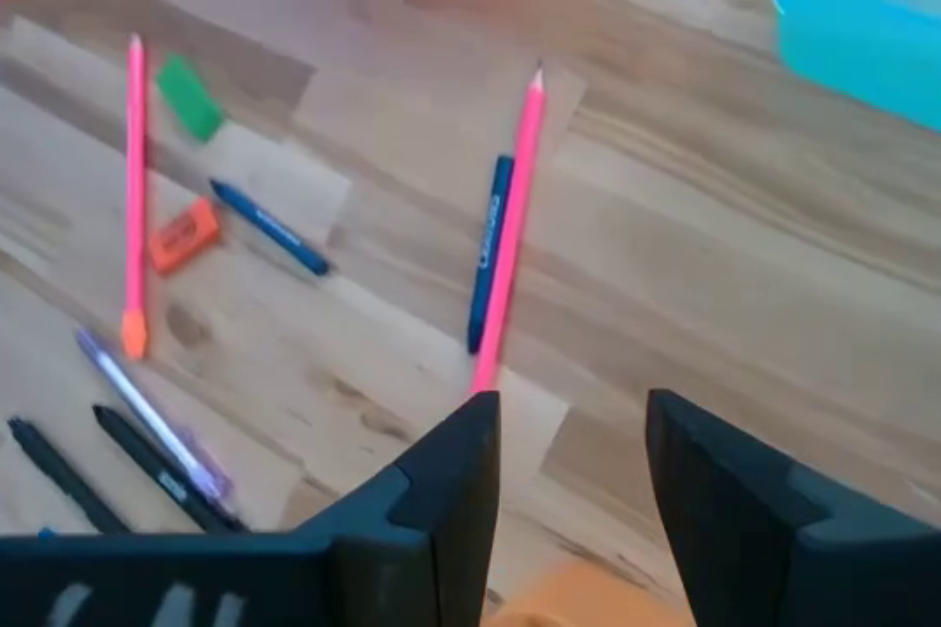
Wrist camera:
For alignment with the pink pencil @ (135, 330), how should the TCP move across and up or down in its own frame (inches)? Left: 8.7 in and down: 2.3 in
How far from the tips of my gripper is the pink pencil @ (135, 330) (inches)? ~11.7 in
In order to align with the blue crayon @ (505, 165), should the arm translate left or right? Left
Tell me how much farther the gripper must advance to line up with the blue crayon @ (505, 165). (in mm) ~167 mm
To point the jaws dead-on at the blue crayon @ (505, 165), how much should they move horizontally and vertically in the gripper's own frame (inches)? Left: 0.8 in and up: 1.1 in
